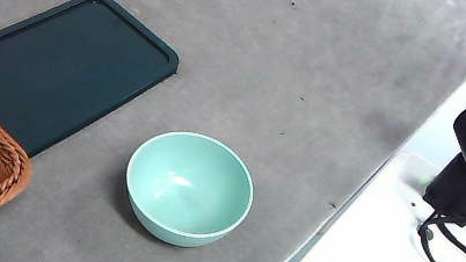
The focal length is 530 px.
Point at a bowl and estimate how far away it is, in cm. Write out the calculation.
Pixel: (190, 189)
Edge pixels: (128, 189), (252, 189)
Size in the image = 252 - 128 = 124 px
Real size ≈ 12.4 cm
Distance = focal length * real size / size in the image = 530 * 12.4 / 124 = 53.0 cm
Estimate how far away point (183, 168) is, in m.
0.545
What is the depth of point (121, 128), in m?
0.583
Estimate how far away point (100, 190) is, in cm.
52.9
